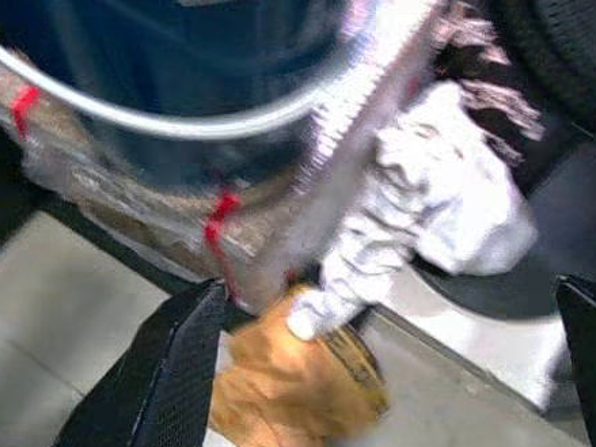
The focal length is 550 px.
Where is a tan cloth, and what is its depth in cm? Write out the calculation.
Pixel: (293, 391)
Edge pixels: (223, 436), (358, 337)
Size in the image = √((358 − 223)² + (436 − 337)²) = 167 px
Real size ≈ 19.6 cm
Depth = focal length × real size / size in the image = 550 × 19.6 / 167 = 64.6 cm
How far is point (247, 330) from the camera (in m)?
0.658
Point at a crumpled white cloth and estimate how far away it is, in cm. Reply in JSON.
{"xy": [435, 208], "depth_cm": 62.0}
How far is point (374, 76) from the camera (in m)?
0.547
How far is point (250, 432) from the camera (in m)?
0.643
